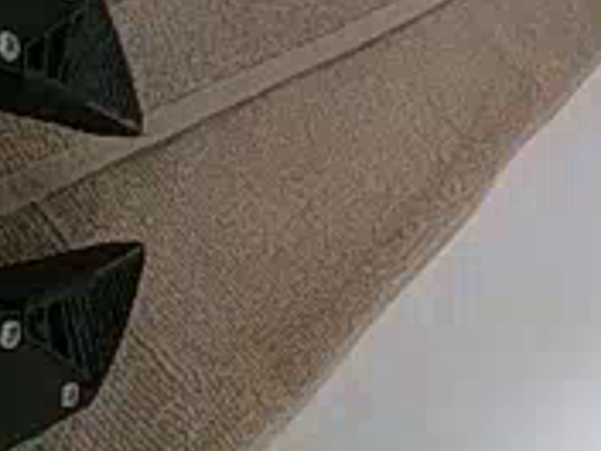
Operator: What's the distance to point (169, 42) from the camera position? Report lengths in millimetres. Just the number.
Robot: 249
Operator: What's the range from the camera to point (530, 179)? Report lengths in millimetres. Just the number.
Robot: 330
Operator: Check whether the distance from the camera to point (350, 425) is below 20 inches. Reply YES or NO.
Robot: YES
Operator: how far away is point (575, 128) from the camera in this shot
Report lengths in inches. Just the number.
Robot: 13.9
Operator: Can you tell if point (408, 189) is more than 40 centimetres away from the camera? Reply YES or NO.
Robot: NO
